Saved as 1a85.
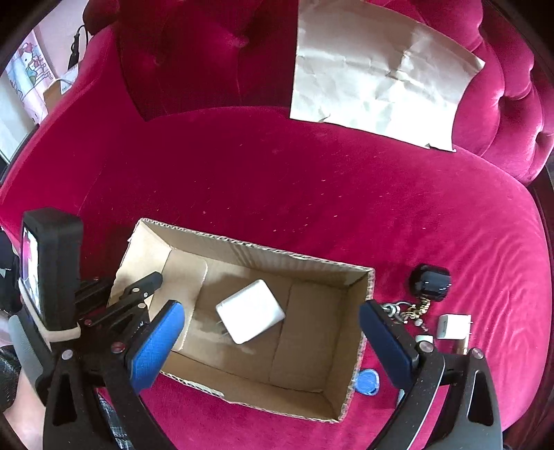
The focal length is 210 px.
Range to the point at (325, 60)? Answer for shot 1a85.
about 239 millimeters
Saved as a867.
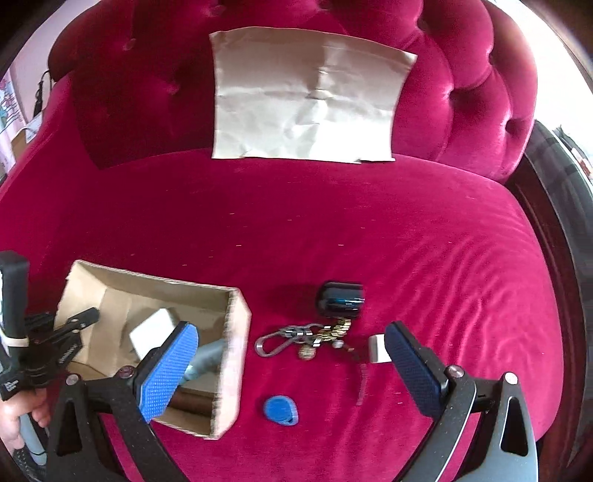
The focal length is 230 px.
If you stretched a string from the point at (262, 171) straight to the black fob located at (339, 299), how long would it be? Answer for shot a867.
about 225 millimeters
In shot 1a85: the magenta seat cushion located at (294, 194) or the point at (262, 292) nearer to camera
the point at (262, 292)
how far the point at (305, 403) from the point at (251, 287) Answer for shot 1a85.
about 108 millimeters
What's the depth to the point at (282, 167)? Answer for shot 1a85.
about 263 millimeters
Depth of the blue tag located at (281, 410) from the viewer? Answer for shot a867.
about 173 millimeters
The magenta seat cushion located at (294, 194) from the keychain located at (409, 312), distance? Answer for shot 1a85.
about 186 millimeters
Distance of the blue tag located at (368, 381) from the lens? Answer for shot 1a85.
about 160 millimeters
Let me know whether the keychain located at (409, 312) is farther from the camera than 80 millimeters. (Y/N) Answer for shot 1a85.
Y
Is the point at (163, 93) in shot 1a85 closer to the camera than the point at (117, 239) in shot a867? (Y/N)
N
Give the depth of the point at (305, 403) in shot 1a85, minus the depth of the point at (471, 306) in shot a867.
-92 millimeters
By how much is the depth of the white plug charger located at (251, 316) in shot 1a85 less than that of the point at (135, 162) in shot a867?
210 millimeters
